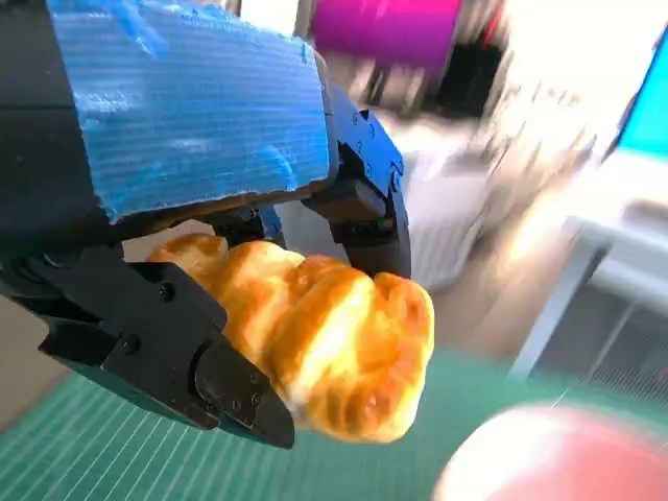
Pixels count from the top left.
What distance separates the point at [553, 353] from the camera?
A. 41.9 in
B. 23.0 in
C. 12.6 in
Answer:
A.
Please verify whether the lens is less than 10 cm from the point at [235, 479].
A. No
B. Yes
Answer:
A.
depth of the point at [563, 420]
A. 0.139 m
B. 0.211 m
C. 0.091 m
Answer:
B.
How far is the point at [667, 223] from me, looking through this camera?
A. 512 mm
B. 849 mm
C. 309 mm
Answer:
B.
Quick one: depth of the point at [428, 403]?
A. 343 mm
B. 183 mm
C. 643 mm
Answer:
A.
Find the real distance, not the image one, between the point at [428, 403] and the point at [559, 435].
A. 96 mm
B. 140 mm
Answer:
B.
